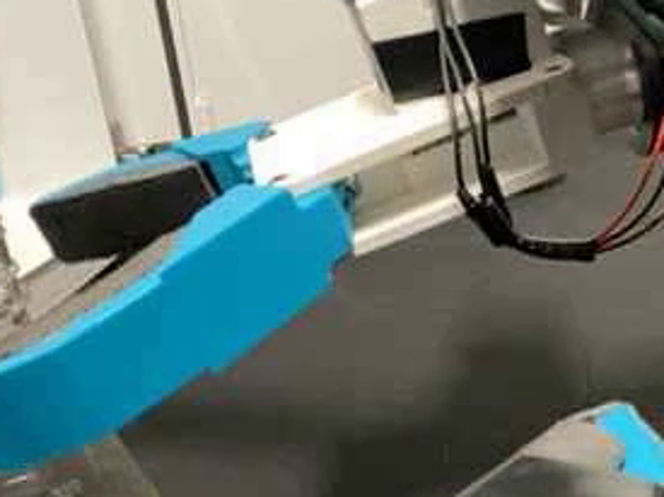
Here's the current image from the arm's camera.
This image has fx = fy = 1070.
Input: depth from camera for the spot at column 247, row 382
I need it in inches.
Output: Maybe 19.6 in.
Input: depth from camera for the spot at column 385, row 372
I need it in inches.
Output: Maybe 19.1 in.
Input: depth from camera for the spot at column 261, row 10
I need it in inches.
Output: Maybe 25.5 in.
